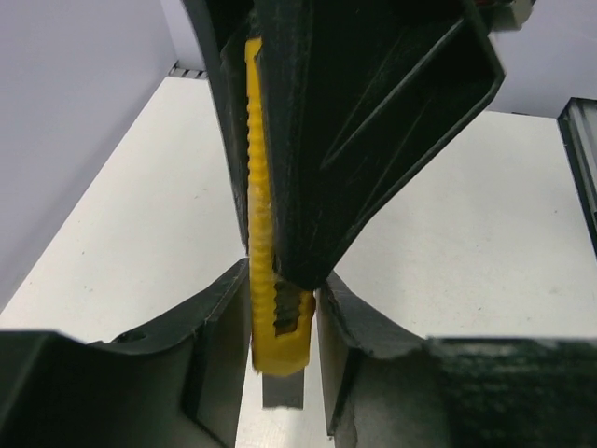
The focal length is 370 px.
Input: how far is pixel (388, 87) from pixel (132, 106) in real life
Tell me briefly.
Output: About 65.6 cm, straight-line.
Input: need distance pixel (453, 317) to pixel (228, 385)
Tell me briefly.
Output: About 38.3 cm.
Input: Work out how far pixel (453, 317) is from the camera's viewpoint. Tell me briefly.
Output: The depth is 41.5 cm.
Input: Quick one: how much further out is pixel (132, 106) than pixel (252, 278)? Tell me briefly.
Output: About 52.0 cm further away.
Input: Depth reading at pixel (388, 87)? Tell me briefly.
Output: Looks like 8.0 cm.
